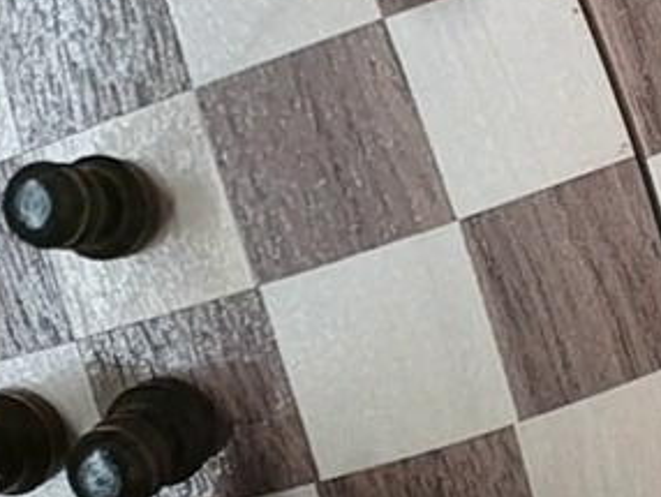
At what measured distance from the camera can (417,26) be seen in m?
0.111

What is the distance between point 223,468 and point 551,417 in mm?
49

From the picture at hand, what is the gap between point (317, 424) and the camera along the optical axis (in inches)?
4.49

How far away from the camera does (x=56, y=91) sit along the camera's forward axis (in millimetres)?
116

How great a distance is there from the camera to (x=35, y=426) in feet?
0.363

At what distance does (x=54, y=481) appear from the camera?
0.118m

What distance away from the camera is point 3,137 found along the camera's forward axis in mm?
117

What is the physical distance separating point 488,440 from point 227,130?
0.194ft

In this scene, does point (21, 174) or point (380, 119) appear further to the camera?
point (380, 119)

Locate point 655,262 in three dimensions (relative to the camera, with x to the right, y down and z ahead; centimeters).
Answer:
(4.7, 0.3, 10.9)

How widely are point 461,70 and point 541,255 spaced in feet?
0.094

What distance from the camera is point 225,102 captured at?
11.3 centimetres

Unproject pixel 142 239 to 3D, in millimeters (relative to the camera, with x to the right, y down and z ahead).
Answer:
(-27, -1, 113)

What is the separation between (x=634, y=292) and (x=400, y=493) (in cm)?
4.4

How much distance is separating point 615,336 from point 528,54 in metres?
0.042

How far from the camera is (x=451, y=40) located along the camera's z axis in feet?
0.362

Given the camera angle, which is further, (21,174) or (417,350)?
(417,350)

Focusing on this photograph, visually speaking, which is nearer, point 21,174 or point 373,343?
point 21,174

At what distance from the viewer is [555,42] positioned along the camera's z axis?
10.9 centimetres

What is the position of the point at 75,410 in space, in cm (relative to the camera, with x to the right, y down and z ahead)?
(-3.9, 2.6, 11.7)

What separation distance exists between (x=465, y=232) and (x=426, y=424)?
28mm
